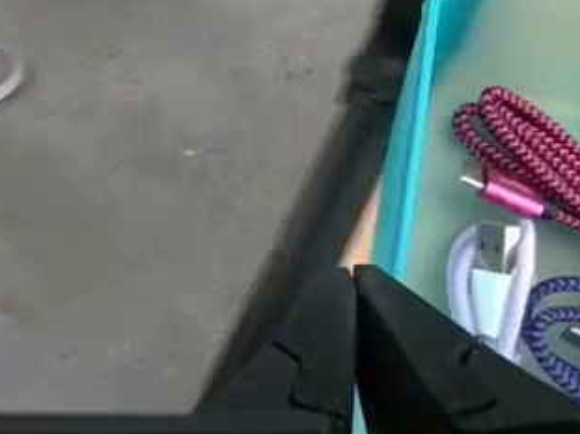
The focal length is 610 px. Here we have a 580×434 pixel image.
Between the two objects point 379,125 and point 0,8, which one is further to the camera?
point 0,8

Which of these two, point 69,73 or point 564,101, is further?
point 69,73

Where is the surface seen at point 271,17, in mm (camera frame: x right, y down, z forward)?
(-34, -364, 1077)

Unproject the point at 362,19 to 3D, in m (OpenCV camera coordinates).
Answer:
(0.133, -0.362, 1.081)

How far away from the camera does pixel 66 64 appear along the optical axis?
3.436ft

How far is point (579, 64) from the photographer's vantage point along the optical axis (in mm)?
171

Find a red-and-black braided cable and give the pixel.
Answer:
[567, 168]

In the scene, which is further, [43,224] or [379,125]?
[43,224]

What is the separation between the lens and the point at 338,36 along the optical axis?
3.521 ft

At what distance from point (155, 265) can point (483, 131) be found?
2.815 feet

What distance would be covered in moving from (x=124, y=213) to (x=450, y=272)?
0.89 meters

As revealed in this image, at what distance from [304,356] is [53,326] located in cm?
97.6

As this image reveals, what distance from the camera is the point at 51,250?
981mm

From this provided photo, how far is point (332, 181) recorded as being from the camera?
7.05 inches

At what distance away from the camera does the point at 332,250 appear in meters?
0.17

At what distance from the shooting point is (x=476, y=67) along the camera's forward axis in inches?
7.01

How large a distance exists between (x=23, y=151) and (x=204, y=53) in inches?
13.95

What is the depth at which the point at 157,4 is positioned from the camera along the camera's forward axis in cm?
107.5
